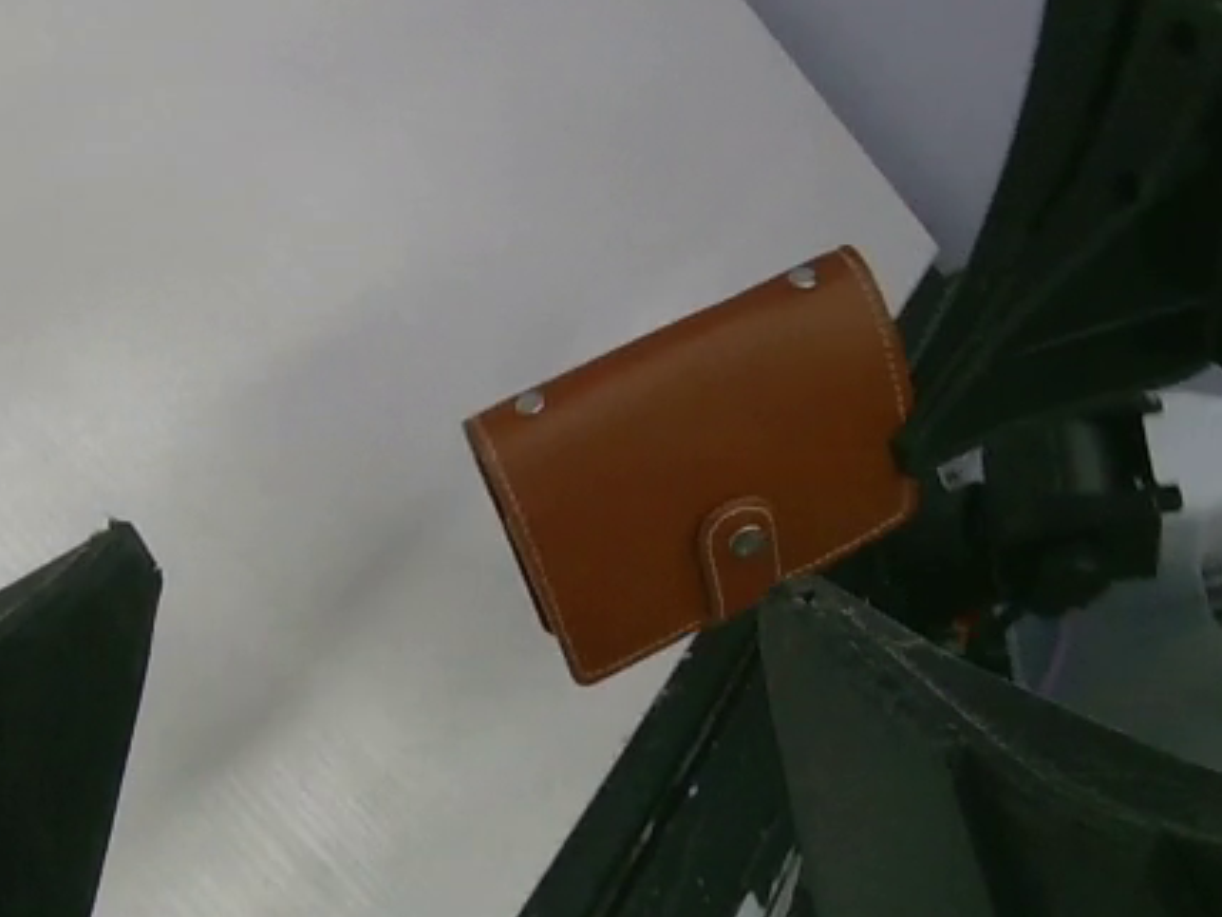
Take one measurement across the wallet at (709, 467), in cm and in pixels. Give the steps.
Actual span ~ 10.5 cm
Opposite edges: (515, 557), (906, 377)
Span in the image = sqrt((906 - 515)**2 + (557 - 377)**2) = 430 px
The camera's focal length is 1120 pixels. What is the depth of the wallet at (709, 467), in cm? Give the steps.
Depth = focal length * actual span / span in the image = 1120 * 10.5 / 430 = 27.3 cm
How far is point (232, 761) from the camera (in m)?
0.369
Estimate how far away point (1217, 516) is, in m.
0.462
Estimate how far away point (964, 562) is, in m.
0.546
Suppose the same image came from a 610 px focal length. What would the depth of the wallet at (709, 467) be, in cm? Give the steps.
Depth = focal length * actual span / span in the image = 610 * 10.5 / 430 = 14.9 cm
